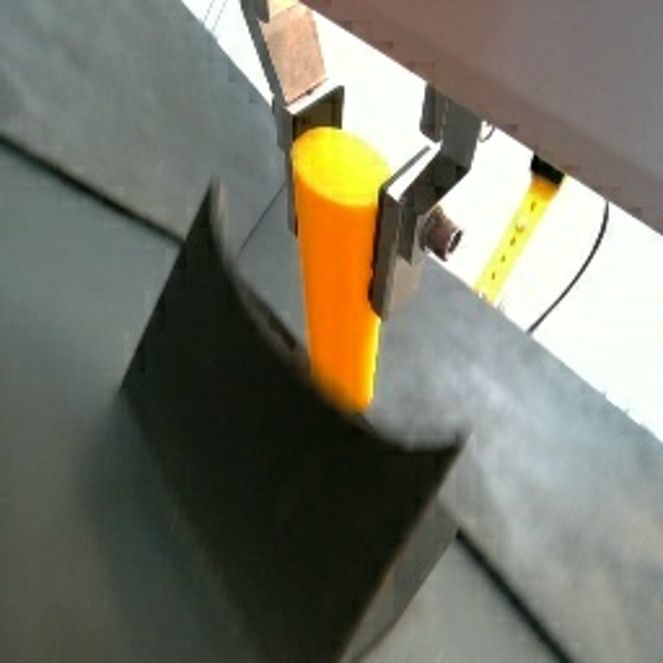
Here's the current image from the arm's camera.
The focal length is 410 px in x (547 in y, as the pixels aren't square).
Input: Tell me the distance from the viewpoint to the dark fixture at pixel [286, 493].
Output: 12.4 cm.
Input: Camera distance of the yellow tape at pixel [519, 234]?
Output: 50.2 cm.
Input: In this picture, how far from the camera is the spot at pixel [104, 475]?
Output: 12.9 cm.
Input: the depth at the spot at pixel [37, 224]?
Output: 23.0 cm.
Input: Straight-line distance, the spot at pixel [104, 475] to the dark fixture at pixel [286, 493]?
Output: 5.9 cm.
Input: Any idea how far the spot at pixel [200, 211] is from the yellow tape at pixel [519, 234]?
Output: 45.3 cm.
Input: How far away from the viewer does the spot at pixel [547, 363] sit?
Output: 40.1 cm.
